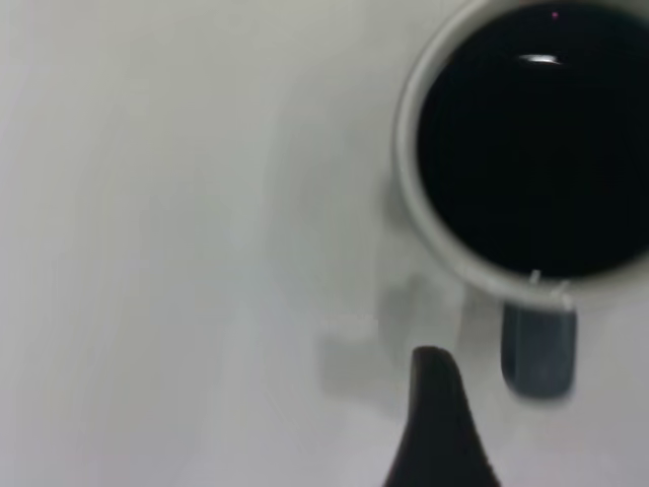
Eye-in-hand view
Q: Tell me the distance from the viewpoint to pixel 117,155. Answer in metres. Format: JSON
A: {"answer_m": 0.286}
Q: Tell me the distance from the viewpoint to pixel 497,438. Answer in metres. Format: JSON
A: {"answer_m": 0.260}
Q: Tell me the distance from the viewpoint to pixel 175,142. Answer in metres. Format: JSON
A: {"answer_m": 0.279}
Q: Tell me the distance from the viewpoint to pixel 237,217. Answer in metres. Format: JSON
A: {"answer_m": 0.275}
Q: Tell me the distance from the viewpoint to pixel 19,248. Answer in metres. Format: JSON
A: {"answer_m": 0.300}
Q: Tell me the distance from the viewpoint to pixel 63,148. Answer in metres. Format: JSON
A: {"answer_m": 0.291}
